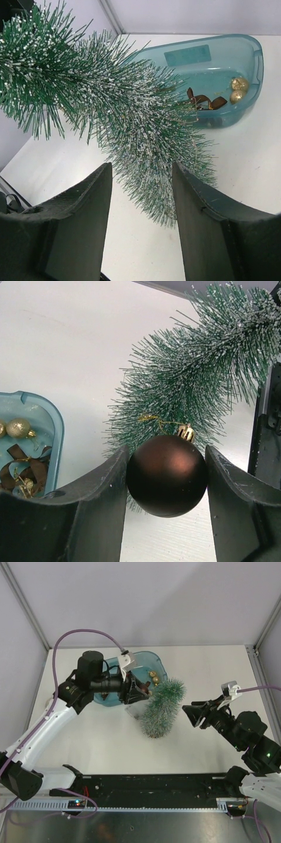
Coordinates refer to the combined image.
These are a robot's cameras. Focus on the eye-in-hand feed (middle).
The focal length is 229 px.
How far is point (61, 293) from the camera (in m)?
0.59
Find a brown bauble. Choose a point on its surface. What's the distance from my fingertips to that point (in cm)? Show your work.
Where the fingertips would meet: pixel (169, 450), depth ≈ 14.9 cm
Brown bauble: pixel (166, 477), depth ≈ 11.9 cm
Ahead = object depth − fingertip depth = 11.9 − 14.9 = -3.0 cm
Right of the fingertips ≈ -0.1 cm
Down from the fingertips ≈ 1.1 cm
Total distance = √(ahead² + right² + down²) = √((-3.0)² + (-0.1)² + 1.1²) = 3.2 cm
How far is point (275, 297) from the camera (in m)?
0.14
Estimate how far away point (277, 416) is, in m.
0.53
